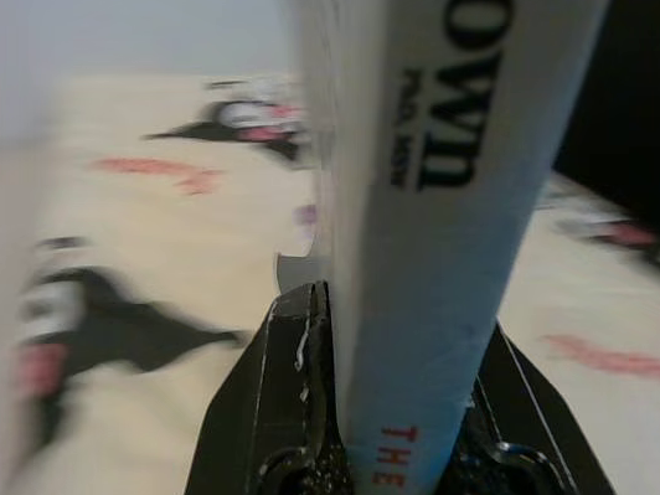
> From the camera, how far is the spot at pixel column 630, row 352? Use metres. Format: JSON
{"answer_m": 0.379}
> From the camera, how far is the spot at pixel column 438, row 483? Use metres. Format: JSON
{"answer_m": 0.066}
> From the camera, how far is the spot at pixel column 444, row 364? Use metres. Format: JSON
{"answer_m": 0.057}
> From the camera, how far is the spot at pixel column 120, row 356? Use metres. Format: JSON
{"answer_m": 0.328}
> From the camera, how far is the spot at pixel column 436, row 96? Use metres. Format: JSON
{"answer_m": 0.046}
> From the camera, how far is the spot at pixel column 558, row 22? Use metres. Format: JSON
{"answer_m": 0.042}
